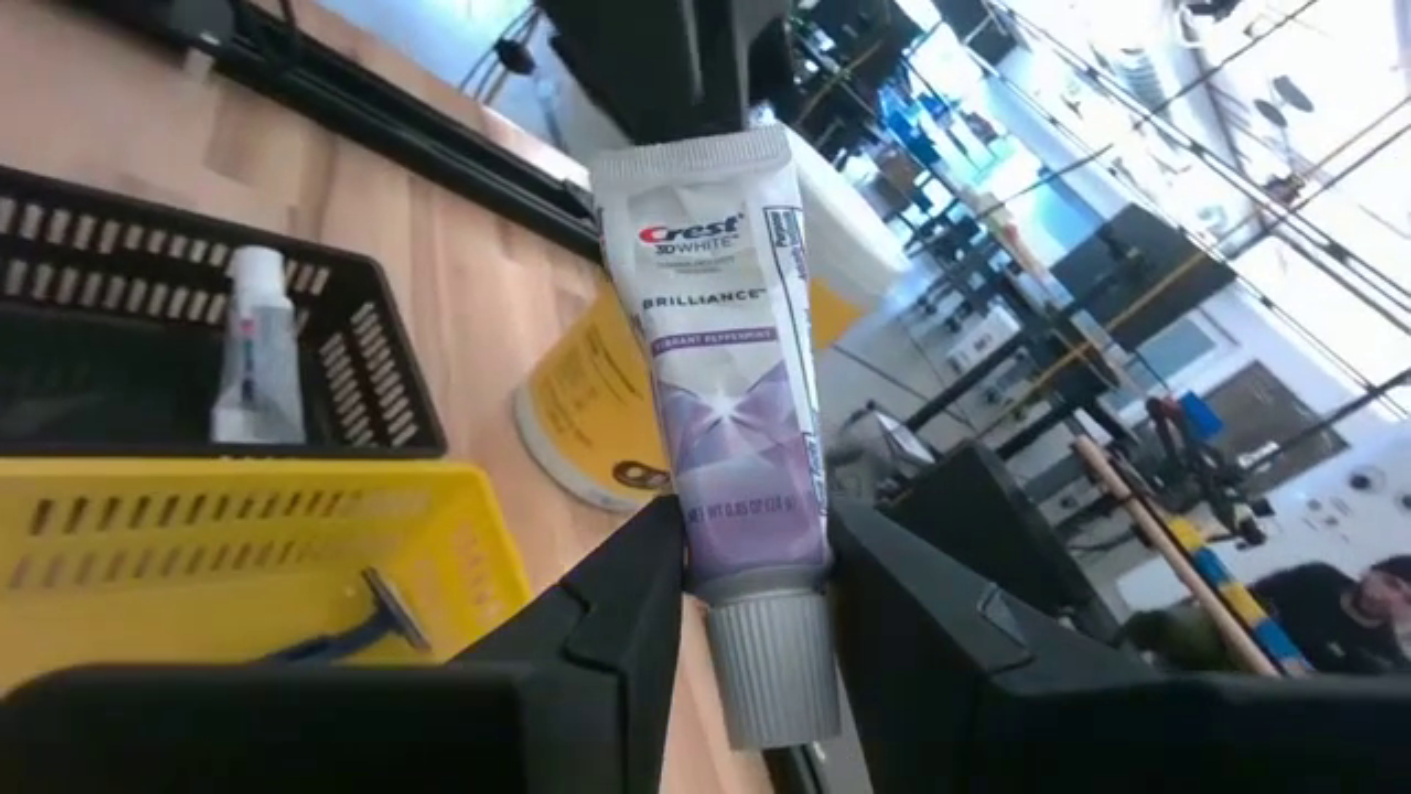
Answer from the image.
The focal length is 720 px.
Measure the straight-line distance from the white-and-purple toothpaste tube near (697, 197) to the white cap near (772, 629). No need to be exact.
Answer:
0.06 metres
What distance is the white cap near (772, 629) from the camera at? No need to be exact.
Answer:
0.09 metres
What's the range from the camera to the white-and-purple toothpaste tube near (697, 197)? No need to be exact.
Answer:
0.11 metres
